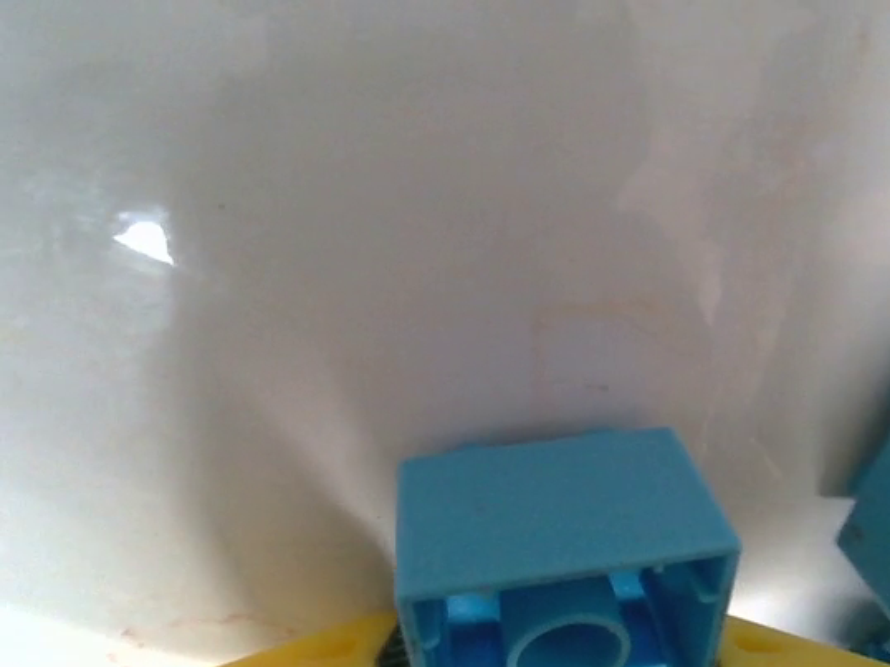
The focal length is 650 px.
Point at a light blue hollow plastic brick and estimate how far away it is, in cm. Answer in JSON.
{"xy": [568, 563], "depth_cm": 5.9}
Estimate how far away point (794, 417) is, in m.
0.084
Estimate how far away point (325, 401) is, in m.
0.071
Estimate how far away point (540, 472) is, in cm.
6.9
